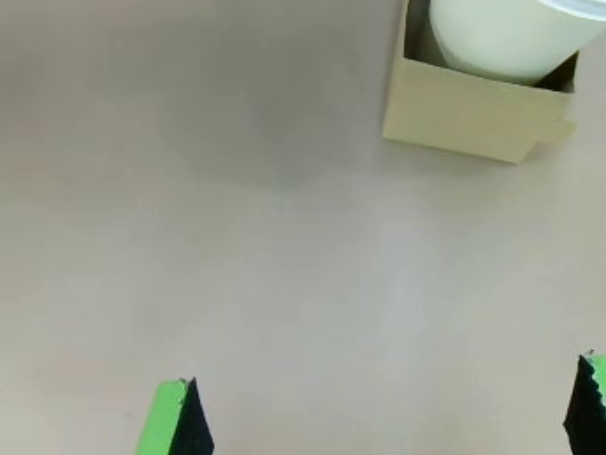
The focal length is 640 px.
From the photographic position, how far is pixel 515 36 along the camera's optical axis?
22.6 centimetres

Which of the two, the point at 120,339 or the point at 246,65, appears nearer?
the point at 120,339

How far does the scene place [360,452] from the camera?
31.9cm

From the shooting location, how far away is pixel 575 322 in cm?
33.3

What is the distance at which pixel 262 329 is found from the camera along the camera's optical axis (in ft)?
1.11

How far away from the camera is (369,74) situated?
1.229 ft

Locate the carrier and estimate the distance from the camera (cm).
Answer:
(471, 111), 30.1 cm

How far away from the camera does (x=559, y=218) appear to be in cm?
34.9

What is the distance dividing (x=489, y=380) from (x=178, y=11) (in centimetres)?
29.3

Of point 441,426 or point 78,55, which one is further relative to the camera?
point 78,55

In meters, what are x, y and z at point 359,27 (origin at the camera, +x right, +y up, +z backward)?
(0.034, 0.125, -0.384)

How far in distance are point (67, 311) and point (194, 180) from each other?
0.341ft

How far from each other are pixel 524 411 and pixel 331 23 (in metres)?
0.26

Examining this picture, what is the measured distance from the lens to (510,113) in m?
0.29

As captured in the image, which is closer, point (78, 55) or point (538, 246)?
point (538, 246)

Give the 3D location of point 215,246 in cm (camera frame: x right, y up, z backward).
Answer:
(-4.9, -1.1, -34.9)

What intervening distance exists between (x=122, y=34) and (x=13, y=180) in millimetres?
115

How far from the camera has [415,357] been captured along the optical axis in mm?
331
